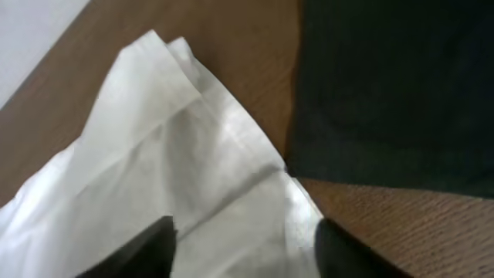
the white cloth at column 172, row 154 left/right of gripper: left
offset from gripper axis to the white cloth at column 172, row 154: 0.057 m left / 0.022 m down
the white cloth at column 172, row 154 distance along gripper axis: 0.101 m
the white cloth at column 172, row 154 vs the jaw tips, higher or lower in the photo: higher
